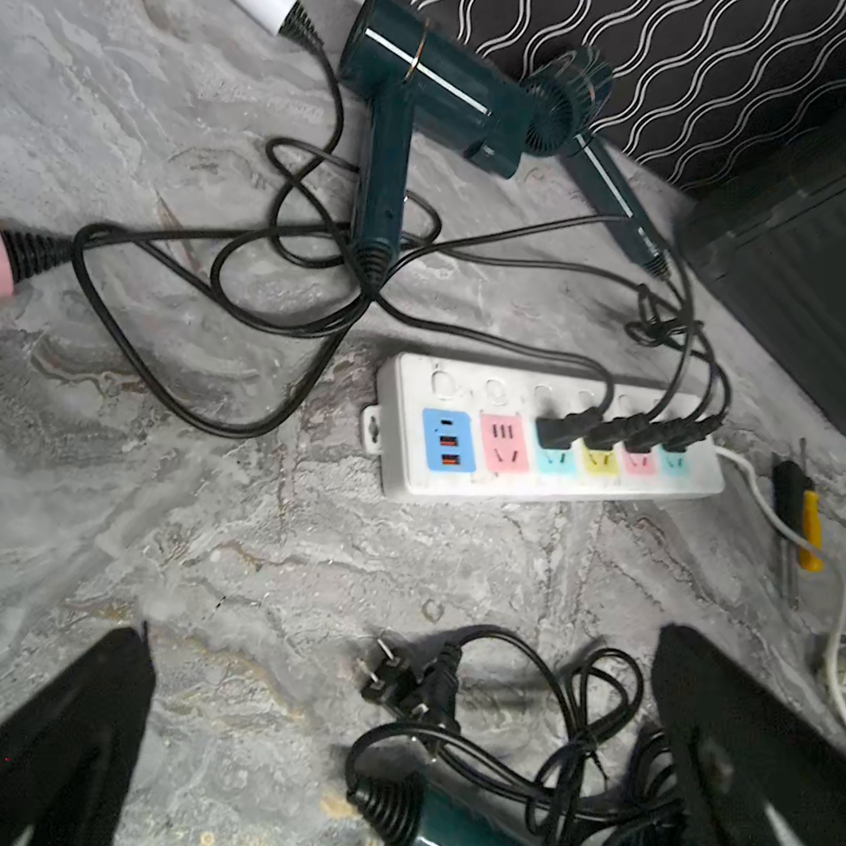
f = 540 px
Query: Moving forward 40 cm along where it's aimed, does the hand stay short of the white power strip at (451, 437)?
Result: nope
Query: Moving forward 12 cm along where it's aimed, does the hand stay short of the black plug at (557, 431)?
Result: yep
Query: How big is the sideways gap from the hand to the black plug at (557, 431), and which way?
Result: right 9.7 cm
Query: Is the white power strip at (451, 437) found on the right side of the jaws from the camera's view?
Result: yep
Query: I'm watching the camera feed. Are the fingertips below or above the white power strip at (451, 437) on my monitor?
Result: below
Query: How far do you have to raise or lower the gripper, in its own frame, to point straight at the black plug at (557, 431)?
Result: down 10.5 cm
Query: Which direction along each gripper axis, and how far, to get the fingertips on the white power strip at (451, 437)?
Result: right 2.7 cm, down 9.2 cm, forward 19.6 cm
